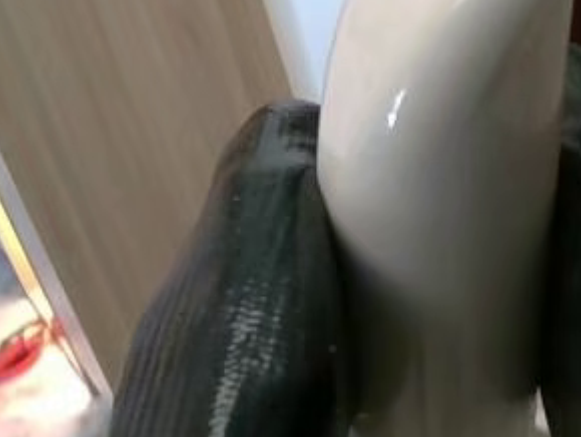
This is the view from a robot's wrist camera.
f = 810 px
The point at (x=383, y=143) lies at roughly 61 mm from the camera.
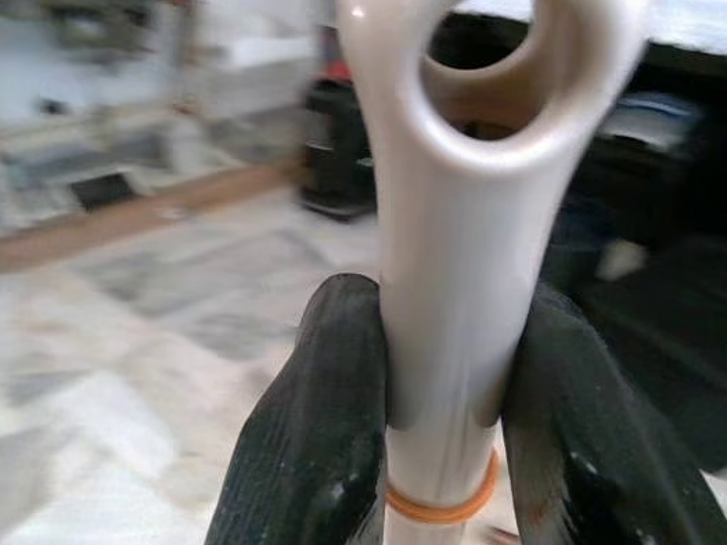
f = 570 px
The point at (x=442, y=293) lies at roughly 69 mm from the camera.
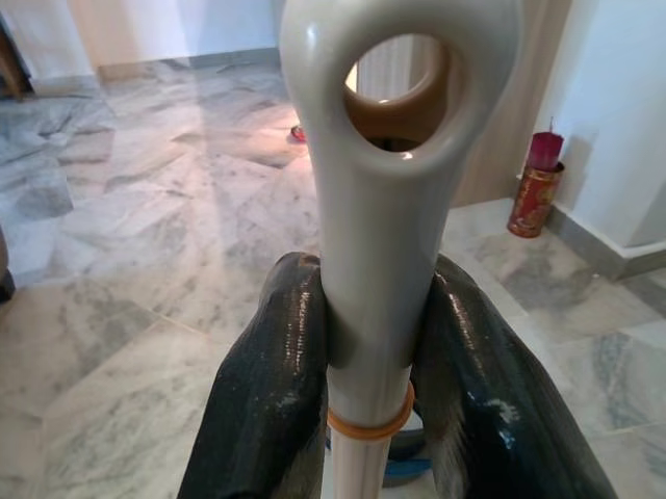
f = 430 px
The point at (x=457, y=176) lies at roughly 66 mm from the camera.
